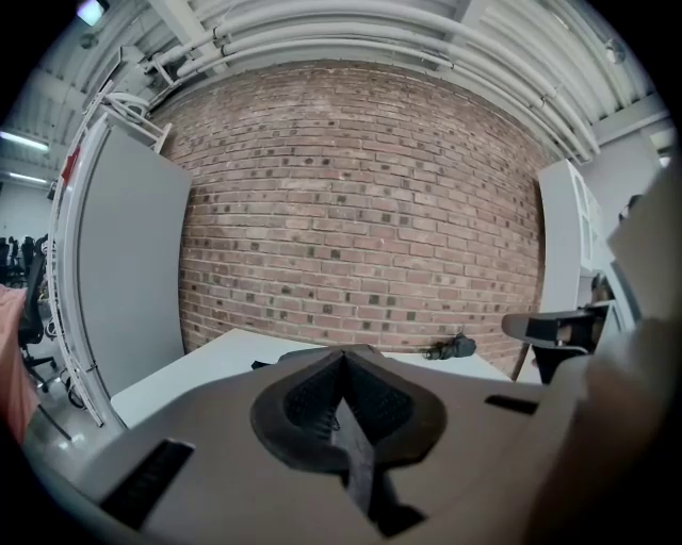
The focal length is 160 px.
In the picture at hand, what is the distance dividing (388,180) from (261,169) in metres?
0.596

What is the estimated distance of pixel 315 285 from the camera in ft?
2.197

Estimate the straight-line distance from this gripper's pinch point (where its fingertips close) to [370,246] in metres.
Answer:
0.583

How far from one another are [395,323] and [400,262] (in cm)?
26.8

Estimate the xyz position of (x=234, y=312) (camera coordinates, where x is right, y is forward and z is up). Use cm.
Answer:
(-50.6, 68.4, -19.5)

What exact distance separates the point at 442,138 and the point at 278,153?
0.854 metres

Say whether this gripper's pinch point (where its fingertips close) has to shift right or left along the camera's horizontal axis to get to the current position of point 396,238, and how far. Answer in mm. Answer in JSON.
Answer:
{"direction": "right", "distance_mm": 233}

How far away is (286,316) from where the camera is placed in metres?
0.679

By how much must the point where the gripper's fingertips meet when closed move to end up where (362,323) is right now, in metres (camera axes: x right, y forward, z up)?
(0.091, 0.565, -0.168)

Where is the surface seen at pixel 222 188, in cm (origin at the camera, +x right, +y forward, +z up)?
(-60.0, 65.8, 42.5)

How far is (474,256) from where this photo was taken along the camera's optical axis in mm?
649

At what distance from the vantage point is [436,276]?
0.658 meters

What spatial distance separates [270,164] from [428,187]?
2.473 ft

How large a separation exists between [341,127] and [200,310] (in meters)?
1.186

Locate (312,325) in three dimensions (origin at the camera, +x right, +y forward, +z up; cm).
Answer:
(-12.0, 67.9, -23.3)

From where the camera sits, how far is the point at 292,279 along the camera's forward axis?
2.199 feet

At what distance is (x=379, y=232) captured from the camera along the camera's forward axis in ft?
2.145

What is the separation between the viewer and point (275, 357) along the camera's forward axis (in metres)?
0.538

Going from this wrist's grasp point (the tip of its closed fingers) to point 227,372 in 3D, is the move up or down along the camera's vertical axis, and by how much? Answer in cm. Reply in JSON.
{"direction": "down", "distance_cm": 26.1}

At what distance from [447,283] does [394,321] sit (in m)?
0.301

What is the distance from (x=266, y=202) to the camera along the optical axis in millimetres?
657

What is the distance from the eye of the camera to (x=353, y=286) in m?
0.667
